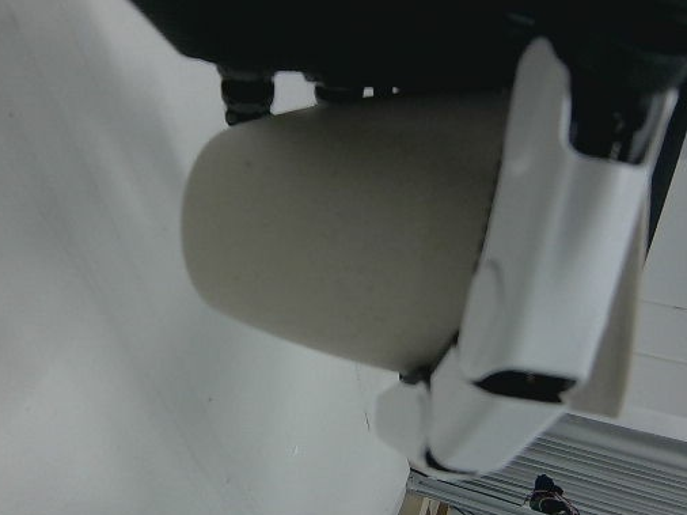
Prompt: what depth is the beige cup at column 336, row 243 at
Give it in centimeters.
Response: 11.9 centimeters.

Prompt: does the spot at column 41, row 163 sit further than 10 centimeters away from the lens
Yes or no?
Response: Yes.

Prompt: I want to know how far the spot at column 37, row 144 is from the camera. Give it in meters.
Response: 0.263 meters.

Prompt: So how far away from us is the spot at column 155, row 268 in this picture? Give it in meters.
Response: 0.348 meters.

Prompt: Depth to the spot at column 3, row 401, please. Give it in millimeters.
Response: 271 millimeters.

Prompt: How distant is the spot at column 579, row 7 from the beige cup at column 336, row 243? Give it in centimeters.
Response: 6.2 centimeters.

